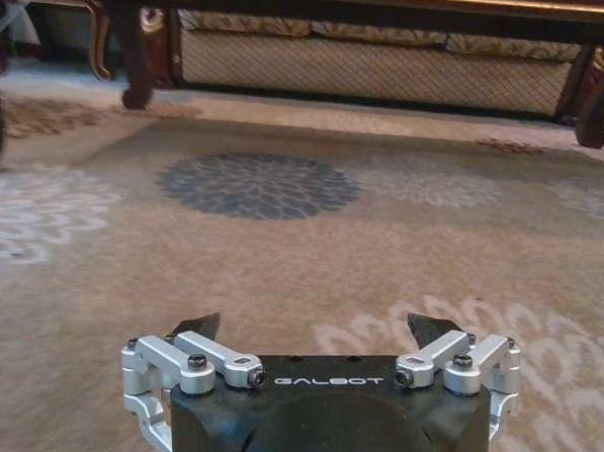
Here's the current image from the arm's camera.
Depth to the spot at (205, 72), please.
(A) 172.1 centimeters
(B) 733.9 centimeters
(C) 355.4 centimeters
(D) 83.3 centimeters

A

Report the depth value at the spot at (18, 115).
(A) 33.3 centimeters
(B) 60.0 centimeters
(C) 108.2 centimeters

C

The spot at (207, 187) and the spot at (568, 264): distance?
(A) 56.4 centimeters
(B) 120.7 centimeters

A

